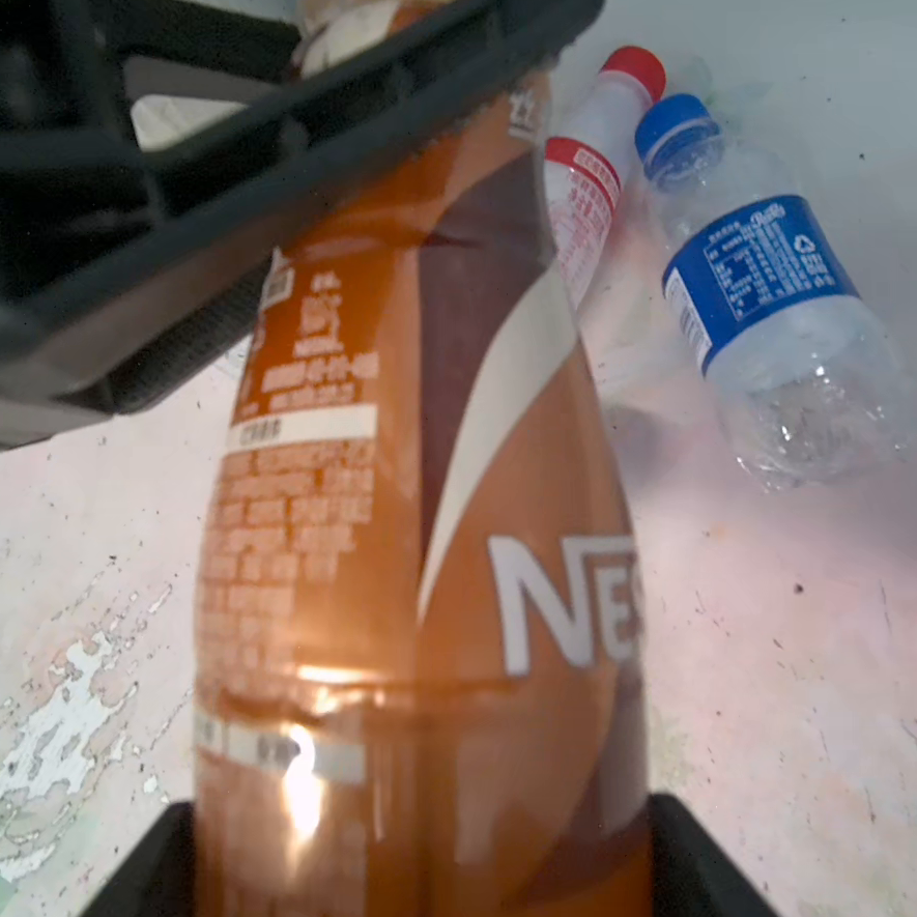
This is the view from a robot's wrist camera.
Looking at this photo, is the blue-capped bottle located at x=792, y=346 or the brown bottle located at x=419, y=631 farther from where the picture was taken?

blue-capped bottle

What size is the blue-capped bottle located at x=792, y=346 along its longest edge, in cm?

15.6

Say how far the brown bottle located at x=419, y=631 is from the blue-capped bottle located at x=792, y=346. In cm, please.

20.5

